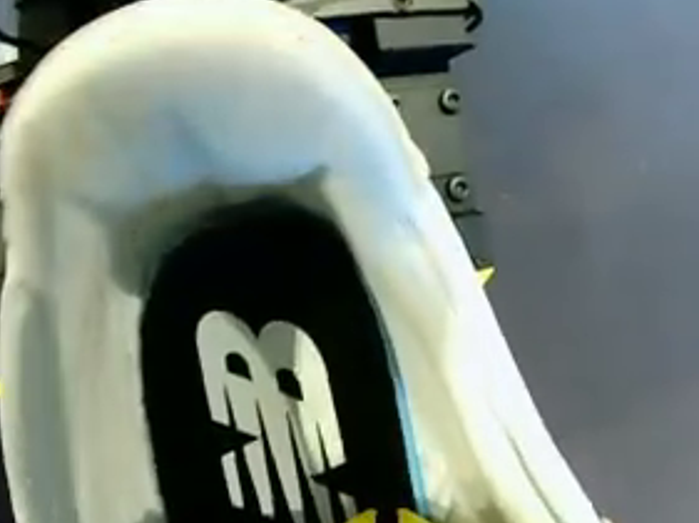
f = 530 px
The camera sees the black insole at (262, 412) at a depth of 112 mm.
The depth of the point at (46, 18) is 91 mm.
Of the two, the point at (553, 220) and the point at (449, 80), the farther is the point at (553, 220).
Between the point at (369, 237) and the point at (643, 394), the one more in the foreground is the point at (369, 237).
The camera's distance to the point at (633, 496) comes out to 158 mm.
